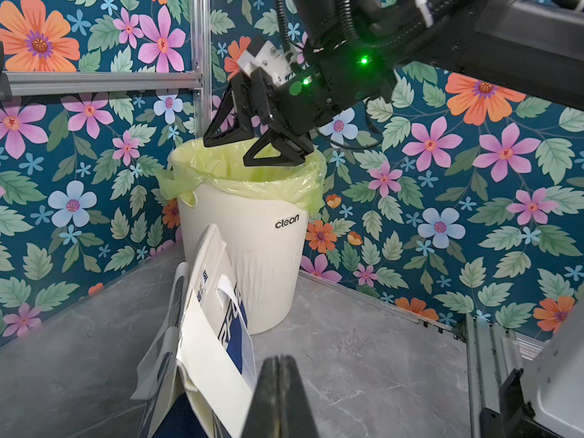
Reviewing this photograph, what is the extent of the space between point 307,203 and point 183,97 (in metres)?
0.459

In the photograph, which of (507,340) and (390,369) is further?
(507,340)

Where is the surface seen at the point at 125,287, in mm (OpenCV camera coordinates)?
(-373, 143, 655)

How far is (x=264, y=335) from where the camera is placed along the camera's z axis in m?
0.589

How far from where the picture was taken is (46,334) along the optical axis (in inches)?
20.98

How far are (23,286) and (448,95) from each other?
837 millimetres

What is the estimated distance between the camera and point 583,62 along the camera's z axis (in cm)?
19.8

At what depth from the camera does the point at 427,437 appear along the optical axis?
18.18 inches

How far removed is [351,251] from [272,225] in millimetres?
355

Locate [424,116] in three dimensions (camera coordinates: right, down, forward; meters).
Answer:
(0.260, -0.191, 0.579)

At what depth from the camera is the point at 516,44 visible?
210mm

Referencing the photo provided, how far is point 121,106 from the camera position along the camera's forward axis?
58.8cm

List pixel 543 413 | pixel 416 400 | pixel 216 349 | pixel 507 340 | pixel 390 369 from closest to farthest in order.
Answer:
pixel 216 349, pixel 543 413, pixel 416 400, pixel 390 369, pixel 507 340

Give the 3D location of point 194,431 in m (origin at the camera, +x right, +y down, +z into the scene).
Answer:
(-0.080, 0.163, 0.247)

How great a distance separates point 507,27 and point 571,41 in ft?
0.126

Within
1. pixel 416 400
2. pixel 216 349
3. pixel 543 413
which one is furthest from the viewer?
pixel 416 400

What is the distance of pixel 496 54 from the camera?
0.217 meters

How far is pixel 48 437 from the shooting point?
1.310 ft

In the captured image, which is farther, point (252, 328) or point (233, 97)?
point (252, 328)

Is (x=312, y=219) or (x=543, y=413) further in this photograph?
(x=312, y=219)

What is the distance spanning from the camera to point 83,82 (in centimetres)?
48.6

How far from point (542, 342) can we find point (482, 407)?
0.255m

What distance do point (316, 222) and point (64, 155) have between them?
1.819 feet
